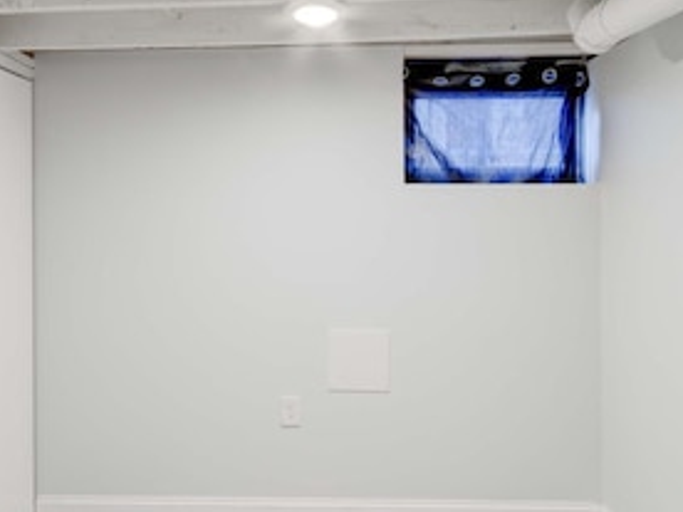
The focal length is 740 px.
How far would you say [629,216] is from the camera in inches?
120

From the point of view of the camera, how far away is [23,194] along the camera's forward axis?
3.23m

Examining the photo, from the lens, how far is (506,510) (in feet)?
11.2

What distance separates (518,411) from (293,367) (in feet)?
3.38

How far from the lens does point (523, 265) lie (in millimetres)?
3374

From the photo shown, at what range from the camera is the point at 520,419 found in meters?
3.40

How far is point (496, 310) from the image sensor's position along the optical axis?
3.38 metres

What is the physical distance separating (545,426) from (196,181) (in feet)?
6.29

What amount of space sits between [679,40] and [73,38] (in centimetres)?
228

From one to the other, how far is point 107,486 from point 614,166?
2.66 meters

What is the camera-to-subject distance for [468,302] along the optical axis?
339 centimetres

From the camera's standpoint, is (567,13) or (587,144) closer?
(567,13)

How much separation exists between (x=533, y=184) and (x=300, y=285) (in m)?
1.14

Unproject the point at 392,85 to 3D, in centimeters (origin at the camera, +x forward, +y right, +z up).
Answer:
(334, 22, 77)

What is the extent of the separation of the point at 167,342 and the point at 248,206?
0.73 metres

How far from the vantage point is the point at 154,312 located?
133 inches

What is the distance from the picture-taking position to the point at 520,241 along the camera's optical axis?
11.1 ft

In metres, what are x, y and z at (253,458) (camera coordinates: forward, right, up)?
(3.42, -0.41, -0.92)

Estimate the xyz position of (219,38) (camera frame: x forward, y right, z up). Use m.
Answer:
(2.97, -0.50, 0.89)
